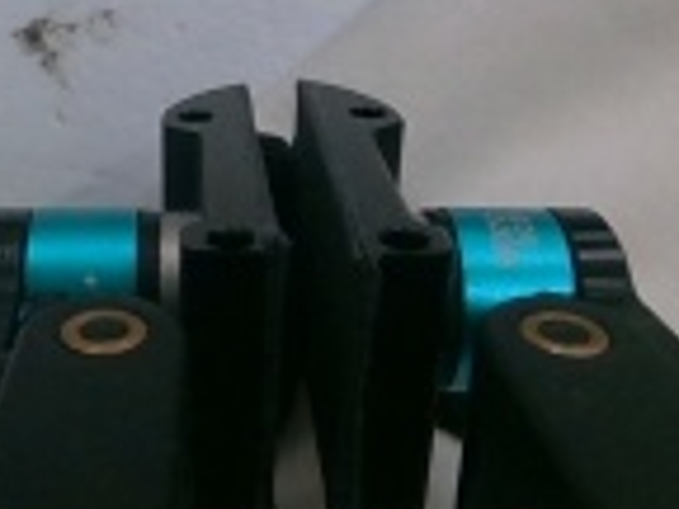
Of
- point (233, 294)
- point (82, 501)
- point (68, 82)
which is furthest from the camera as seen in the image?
point (68, 82)

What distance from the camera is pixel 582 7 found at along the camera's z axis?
0.498 feet

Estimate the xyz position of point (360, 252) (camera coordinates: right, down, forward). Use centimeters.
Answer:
(0.1, 0.0, 8.3)

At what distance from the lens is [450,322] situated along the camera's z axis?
3.47 inches

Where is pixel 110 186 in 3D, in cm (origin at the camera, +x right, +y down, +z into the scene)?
(-2.7, -0.8, 11.7)

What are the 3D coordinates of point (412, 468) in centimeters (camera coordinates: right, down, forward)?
(0.6, 1.8, 8.8)

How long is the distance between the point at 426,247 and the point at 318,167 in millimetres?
16

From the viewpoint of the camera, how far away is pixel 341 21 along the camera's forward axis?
0.138 m

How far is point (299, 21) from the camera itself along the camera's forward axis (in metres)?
0.136

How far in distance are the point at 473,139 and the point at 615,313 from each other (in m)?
0.053

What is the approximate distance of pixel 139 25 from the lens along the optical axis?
0.128m

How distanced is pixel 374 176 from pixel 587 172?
5.6cm

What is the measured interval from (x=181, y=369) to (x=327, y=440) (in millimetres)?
25

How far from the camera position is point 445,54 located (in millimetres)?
141

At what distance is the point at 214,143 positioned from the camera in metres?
0.095

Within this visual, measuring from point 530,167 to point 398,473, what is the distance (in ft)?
0.189

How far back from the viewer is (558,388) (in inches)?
2.82

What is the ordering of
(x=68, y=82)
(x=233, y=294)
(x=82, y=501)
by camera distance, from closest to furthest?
(x=82, y=501) < (x=233, y=294) < (x=68, y=82)

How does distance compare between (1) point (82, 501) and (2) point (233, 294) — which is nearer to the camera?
(1) point (82, 501)

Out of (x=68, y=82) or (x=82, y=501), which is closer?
(x=82, y=501)

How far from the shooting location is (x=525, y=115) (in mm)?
140
